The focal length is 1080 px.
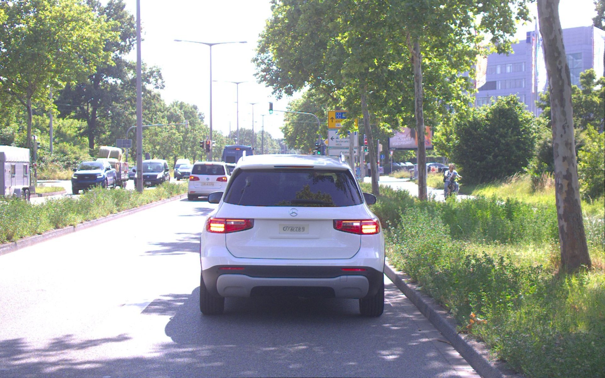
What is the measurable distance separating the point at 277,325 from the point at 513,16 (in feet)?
61.8

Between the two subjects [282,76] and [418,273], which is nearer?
[418,273]

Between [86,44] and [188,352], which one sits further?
[86,44]

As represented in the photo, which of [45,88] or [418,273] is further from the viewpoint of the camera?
[45,88]

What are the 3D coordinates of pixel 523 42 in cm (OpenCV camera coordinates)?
(627, -399, 3040)

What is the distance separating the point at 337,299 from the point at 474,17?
55.8 feet

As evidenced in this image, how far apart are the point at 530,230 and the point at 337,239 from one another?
10.1 meters

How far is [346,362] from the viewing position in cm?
845

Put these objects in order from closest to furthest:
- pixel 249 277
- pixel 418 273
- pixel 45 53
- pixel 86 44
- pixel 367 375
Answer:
1. pixel 367 375
2. pixel 249 277
3. pixel 418 273
4. pixel 45 53
5. pixel 86 44

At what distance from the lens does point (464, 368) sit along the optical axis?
8304 millimetres

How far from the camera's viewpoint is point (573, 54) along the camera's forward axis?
1334cm

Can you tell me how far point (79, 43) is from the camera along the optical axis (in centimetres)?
5736

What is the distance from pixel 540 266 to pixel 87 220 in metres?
12.9

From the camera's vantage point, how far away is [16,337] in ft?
30.5

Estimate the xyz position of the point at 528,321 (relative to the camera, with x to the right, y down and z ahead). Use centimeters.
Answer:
(187, 111, 886)

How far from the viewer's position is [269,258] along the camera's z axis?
394 inches

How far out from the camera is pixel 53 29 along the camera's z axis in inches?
2239

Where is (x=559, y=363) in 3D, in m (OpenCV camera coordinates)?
(1.64, 1.12, 6.83)

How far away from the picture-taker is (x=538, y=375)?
6.91 metres

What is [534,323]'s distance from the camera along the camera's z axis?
839 cm

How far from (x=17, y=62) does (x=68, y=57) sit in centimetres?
381

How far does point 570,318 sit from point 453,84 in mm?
31576

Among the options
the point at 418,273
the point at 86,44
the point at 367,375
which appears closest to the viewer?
the point at 367,375
